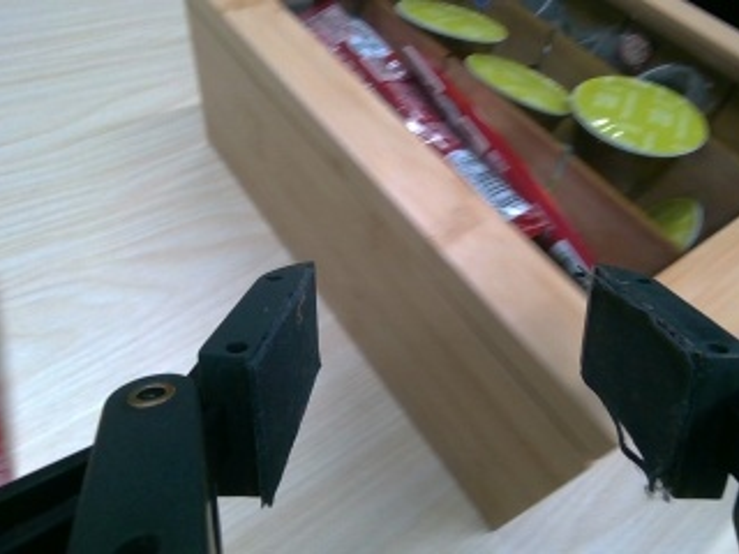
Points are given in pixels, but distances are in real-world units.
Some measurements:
the spot at pixel (564, 437) ↔ the spot at pixel (603, 365) distance: 4cm
the spot at pixel (153, 218) ↔ the spot at pixel (550, 40) distance: 21cm
the spot at pixel (472, 273) ↔ the spot at pixel (336, 195) distance: 6cm
shallower of the spot at pixel (603, 365) and the spot at pixel (336, 195): the spot at pixel (603, 365)
sensor-to-spot at pixel (153, 218) distance: 24cm
